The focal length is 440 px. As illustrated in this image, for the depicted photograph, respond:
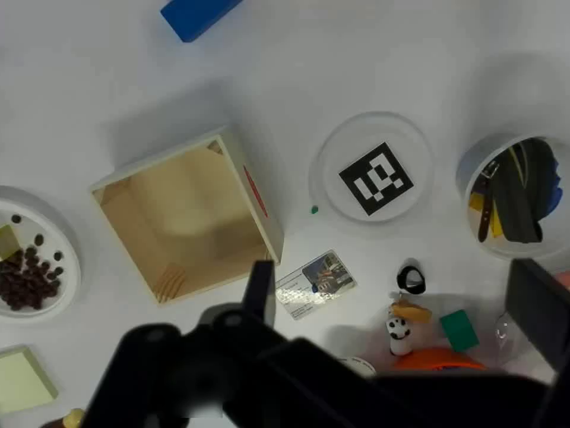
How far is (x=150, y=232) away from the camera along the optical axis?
46.7 centimetres

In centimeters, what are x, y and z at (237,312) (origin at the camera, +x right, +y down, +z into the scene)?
(-1.3, 2.7, 11.8)

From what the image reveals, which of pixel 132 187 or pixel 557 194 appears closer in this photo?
pixel 557 194

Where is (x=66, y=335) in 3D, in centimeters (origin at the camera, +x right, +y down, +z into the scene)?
(-26.0, 14.5, 53.7)

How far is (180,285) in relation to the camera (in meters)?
0.45

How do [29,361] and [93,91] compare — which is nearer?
[93,91]

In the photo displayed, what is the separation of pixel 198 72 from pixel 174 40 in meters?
0.03

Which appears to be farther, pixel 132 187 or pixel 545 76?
pixel 132 187

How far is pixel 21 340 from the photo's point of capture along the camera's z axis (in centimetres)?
54.4

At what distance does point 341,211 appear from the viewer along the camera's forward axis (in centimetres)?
45.0

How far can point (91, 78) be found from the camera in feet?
1.37

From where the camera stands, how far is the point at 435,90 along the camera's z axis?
39.6 cm

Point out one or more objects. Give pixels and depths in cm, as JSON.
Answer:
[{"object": "panda", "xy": [399, 334], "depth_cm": 47.9}, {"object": "green block", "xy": [460, 331], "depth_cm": 46.1}, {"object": "tan wooden toy", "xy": [411, 310], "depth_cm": 47.2}]

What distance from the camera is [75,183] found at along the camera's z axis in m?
0.46

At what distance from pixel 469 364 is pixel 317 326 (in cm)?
16.9

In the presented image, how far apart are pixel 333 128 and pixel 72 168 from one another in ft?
0.87

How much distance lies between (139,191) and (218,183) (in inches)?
3.24

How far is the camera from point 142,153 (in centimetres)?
44.2
